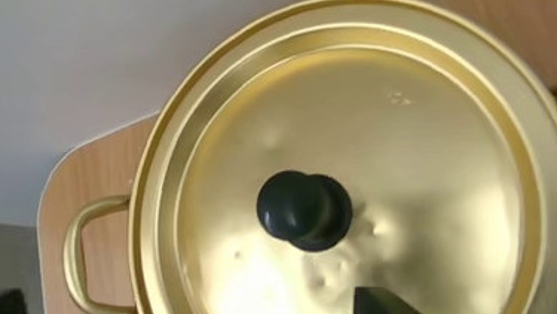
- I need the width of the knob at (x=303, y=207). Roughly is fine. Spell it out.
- three centimetres
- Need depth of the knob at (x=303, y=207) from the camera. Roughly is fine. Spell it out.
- nineteen centimetres
